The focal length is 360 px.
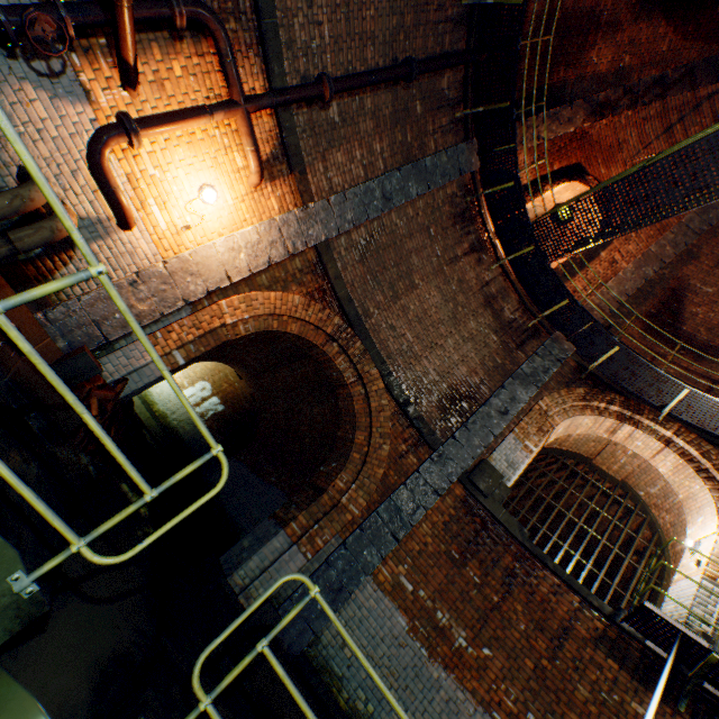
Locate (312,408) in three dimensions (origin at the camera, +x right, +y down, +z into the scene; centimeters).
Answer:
(-145, 152, 1120)

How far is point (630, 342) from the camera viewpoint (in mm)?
10078

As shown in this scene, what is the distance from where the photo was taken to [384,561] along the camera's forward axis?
640cm

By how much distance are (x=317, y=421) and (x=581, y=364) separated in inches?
293

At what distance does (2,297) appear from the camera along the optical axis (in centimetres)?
406

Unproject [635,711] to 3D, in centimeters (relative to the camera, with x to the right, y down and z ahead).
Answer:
(400, 511, 521)

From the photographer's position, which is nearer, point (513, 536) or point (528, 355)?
point (513, 536)

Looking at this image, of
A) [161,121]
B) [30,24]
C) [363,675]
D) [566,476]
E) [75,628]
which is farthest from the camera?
[566,476]

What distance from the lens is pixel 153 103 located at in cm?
459

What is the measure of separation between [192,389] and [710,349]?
69.2 ft

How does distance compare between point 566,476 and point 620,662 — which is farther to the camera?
point 566,476

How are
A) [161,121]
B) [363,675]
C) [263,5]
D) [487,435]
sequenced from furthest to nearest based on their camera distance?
[487,435]
[363,675]
[263,5]
[161,121]

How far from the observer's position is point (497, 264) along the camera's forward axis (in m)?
9.62

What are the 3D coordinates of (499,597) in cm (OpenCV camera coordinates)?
(246, 417, 631)

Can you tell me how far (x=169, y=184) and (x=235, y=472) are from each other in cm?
1124

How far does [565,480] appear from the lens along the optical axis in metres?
12.1

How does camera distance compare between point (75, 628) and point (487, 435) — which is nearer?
point (75, 628)

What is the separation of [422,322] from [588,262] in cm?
624

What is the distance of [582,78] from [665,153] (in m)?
4.73

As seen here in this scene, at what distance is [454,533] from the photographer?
686 centimetres

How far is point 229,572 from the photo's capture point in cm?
584

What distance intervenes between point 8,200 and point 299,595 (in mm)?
6151

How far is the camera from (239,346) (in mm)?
12188
